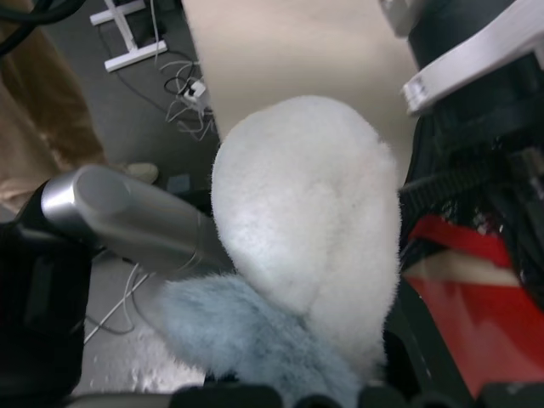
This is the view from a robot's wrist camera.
Prompt: Looking at this photo, would you say the surface at (340, 58) is nearer to the camera than the surface at (303, 141)? Reply YES or NO.
Response: NO

Prompt: Distance from camera to the surface at (144, 380) minus distance to the surface at (32, 318): what is it? Answer in centimeters. Just the number.
Response: 64.5

Prompt: How much farther from the viewer is the surface at (166, 124) than the surface at (506, 258)? Answer in centimeters. Just the number.
Response: 112.0

Prompt: Depth to the surface at (205, 332), please. Answer in centimeters. Just the number.
Response: 6.2

Prompt: What's the 3D distance the surface at (205, 332) to the surface at (506, 258)? Answer in centimeters. Just the number.
Response: 13.5

